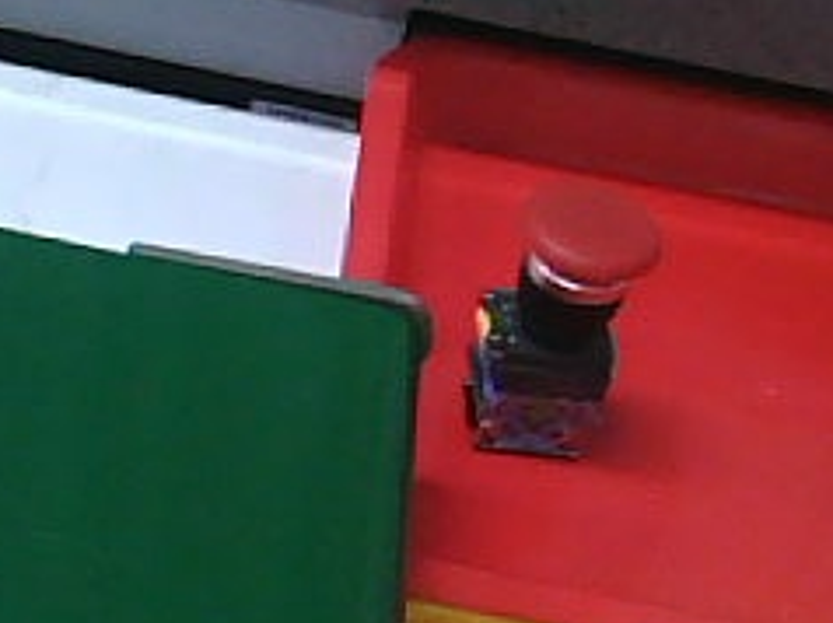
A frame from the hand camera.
the red cap @ (593,243), width
Report lengths in inches. Leave out the unit. 1.4
Guess how far the red cap @ (593,243) is from the lens. Report lengths in inches. Leave out the unit. 17.9
